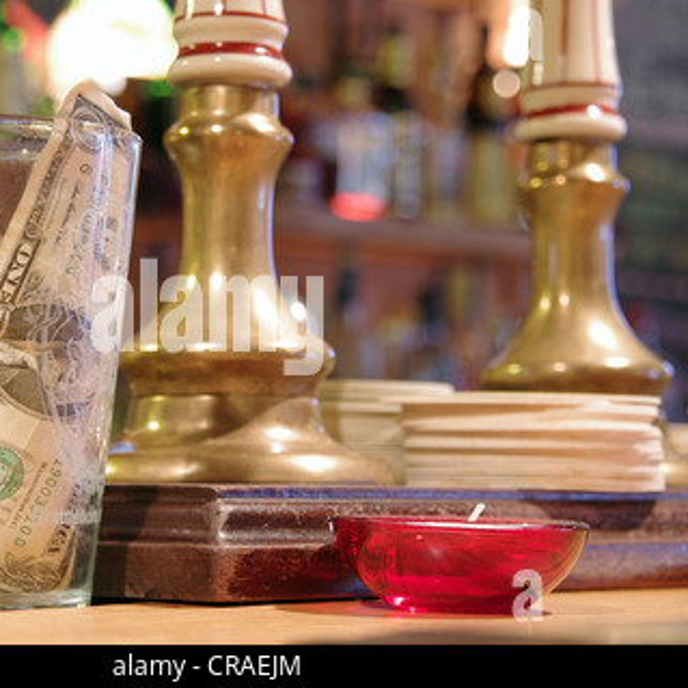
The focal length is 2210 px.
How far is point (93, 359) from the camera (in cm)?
65.7
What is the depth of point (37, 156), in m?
0.652
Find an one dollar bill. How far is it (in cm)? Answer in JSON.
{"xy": [22, 384], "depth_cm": 64.7}
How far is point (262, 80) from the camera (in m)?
0.778
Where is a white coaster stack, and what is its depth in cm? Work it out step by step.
Position in the image: (533, 443)
Edge pixels: (404, 438), (663, 445)
Size in pixels = sqrt((663 - 404)**2 + (445 - 438)**2) = 259 px
Physical size ~ 9.3 cm
Distance = focal length * physical size / size in pixels = 2210 * 9.3 / 259 = 79.4 cm
